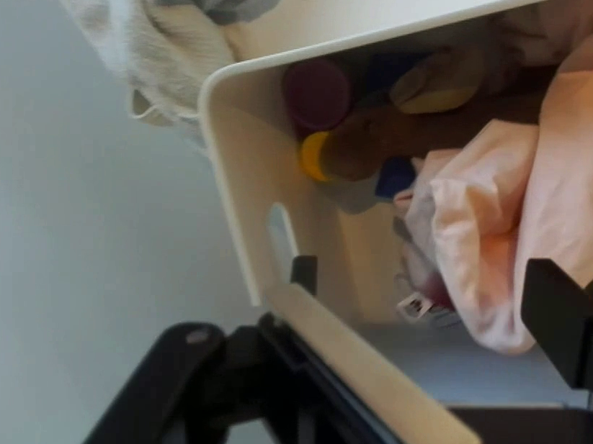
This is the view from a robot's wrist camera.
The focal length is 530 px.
How much distance lies between the spot at [32, 28] and the spot at [527, 393], point to point (cm)? 68.3 centimetres.
Estimate the depth separation of the spot at [74, 409] relative to the spot at [527, 234]. Give it in cm. 39.4 centimetres.
Ranking the spot at [398, 136] and the spot at [462, 286] by distance from the camera, which comes out farther? The spot at [398, 136].
